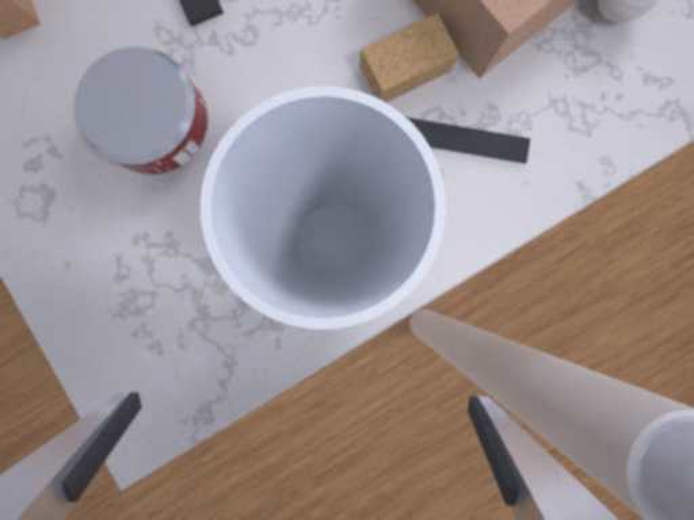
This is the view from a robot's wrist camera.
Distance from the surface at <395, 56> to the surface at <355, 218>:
121 mm
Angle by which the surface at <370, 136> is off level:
89°
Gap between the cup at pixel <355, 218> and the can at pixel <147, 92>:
87 mm
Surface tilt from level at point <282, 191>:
83°
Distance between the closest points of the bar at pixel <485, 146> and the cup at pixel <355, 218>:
54 mm
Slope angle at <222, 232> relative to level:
90°
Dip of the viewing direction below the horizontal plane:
87°
